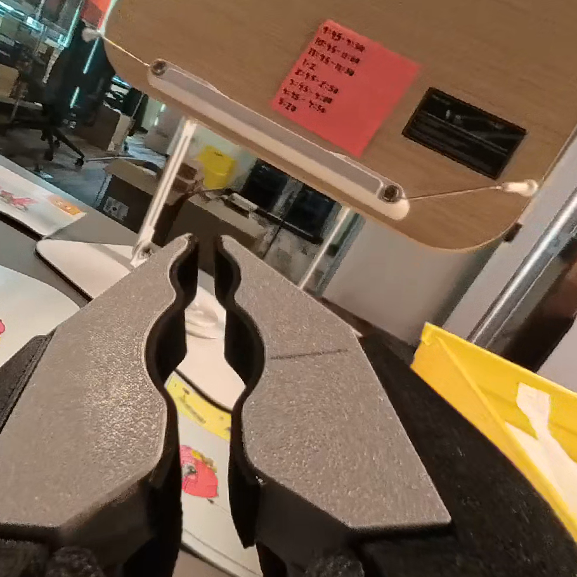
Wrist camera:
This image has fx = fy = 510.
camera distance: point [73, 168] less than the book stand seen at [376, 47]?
No.
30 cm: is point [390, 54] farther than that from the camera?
Yes.
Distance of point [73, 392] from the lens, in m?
0.080 m.
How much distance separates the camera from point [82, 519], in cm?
6.2 cm.
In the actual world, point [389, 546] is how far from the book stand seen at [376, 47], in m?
0.378 m.
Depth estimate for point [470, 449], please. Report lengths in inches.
3.1 in.
